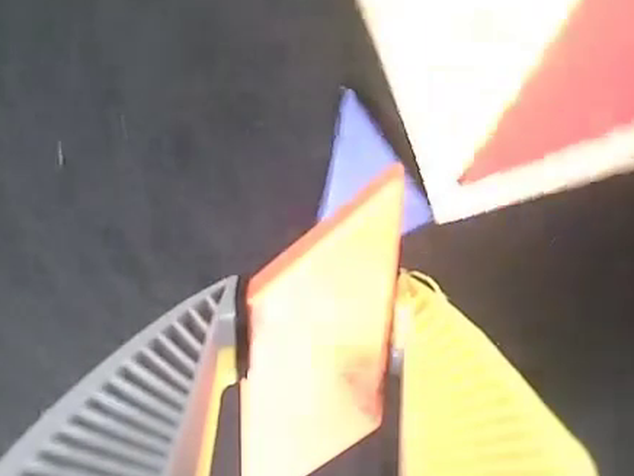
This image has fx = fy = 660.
- the depth at point (246, 208)?
Options: 20.6cm | 36.7cm
- 20.6cm
- Need the camera-distance difference: point (506, 179) minus point (202, 358).
Options: 17.2cm | 10.1cm
- 10.1cm
- Tell me the distance from the camera to point (86, 211).
Options: 37.9cm | 20.4cm
- 20.4cm
- Please report the distance between the lens and point (532, 173).
Options: 20.4cm | 13.1cm
- 20.4cm
